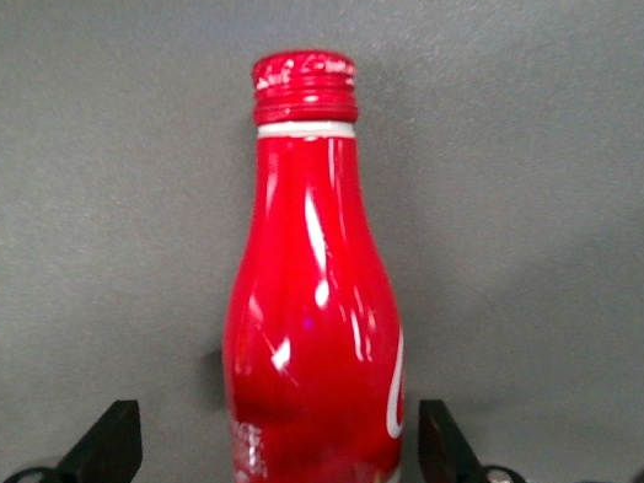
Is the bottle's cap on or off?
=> The cap is on the bottle.
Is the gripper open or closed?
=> The gripper is open.
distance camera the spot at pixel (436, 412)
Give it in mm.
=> 130
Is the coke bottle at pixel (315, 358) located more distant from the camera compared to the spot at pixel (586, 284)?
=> no
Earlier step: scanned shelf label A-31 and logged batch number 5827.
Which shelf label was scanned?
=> The scanned shelf label was A-31.
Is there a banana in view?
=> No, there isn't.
